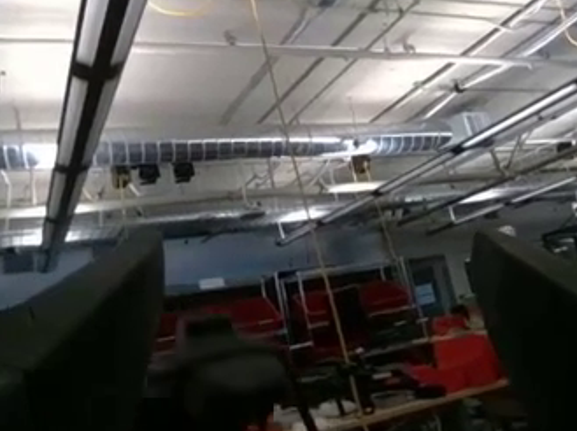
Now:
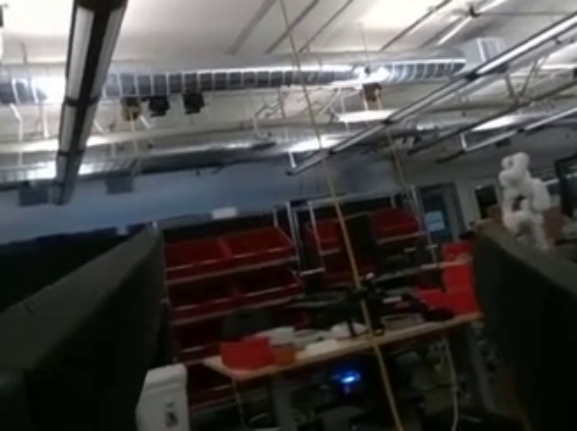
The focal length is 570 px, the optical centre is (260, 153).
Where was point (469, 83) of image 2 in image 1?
[455, 156]
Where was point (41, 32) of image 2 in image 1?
[35, 99]
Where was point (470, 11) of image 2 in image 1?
[455, 87]
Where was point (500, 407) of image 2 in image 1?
out of view
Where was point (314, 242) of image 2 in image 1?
[303, 315]
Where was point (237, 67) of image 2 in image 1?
[228, 137]
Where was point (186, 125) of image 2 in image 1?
[176, 193]
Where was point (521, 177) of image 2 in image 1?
hidden
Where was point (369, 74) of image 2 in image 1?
[357, 146]
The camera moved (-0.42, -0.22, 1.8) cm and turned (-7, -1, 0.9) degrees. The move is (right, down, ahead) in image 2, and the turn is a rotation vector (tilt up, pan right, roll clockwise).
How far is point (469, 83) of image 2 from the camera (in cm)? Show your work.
Match in image 1: (455, 156)
Lens distortion: small
With the camera's turn undone = (455, 156) rotated by (7, 1, -0.9) degrees = (467, 83)
Shift in x = 467 − 469 = -2 px, too small to triangulate
Estimated depth ≈ 457.6 cm
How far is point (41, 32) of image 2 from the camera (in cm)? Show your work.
Match in image 1: (35, 99)
Lens distortion: small
With the camera's turn undone = (35, 99) rotated by (7, 1, -0.9) degrees = (41, 32)
Shift in x = 41 − 41 = 0 px, too small to triangulate
Estimated depth ≈ 322.5 cm
